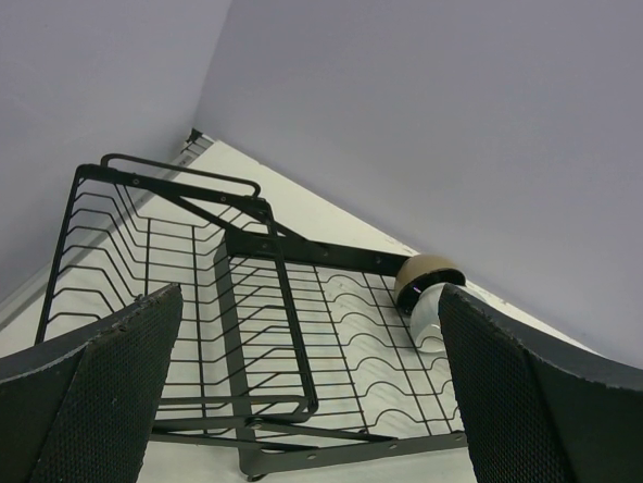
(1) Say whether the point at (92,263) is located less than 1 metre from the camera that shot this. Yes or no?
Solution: Yes.
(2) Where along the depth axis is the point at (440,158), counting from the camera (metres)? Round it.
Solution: 0.74 metres.
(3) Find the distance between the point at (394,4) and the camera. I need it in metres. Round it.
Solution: 0.63 metres.
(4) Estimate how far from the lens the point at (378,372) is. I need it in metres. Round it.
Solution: 0.56 metres.
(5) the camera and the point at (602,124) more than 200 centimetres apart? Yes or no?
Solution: No.
